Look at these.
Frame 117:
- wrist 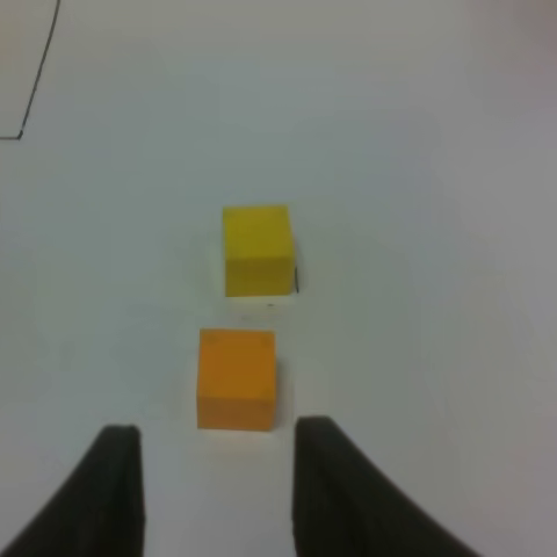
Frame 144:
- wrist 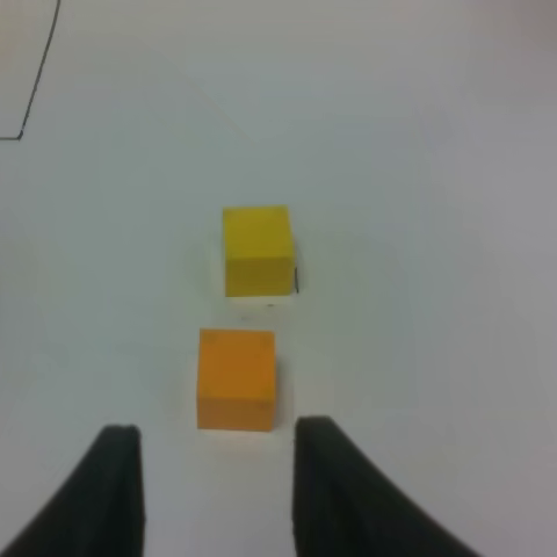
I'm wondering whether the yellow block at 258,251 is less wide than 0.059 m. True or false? True
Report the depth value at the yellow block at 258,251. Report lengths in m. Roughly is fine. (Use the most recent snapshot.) ~0.41 m
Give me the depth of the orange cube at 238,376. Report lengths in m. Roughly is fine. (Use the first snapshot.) ~0.36 m
